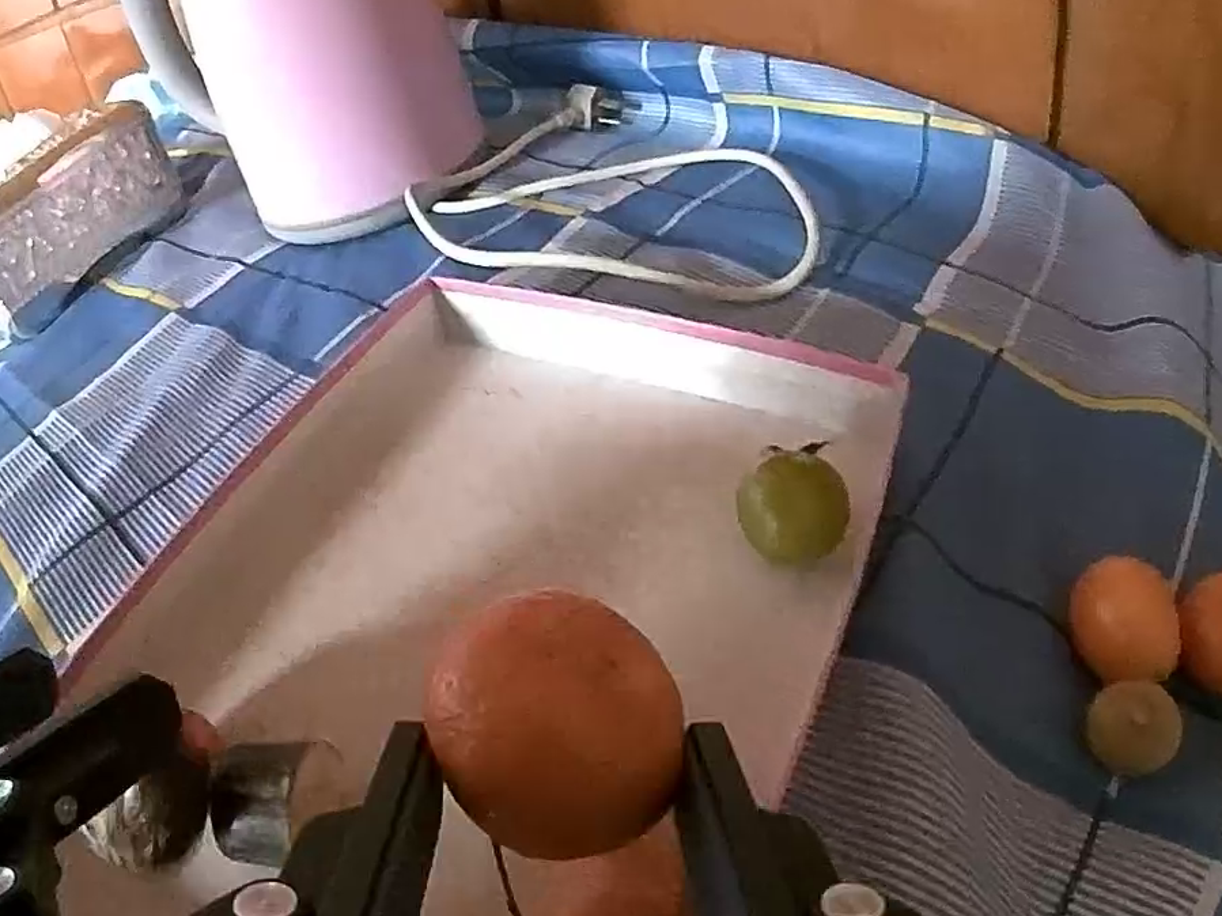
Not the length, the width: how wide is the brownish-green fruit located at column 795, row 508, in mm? 32 mm.
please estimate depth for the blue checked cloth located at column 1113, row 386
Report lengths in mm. 268 mm.
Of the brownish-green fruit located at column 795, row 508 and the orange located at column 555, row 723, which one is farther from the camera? The brownish-green fruit.
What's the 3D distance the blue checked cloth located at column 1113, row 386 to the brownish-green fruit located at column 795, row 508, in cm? 16.2 cm.
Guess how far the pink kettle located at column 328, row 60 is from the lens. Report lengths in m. 0.371 m.
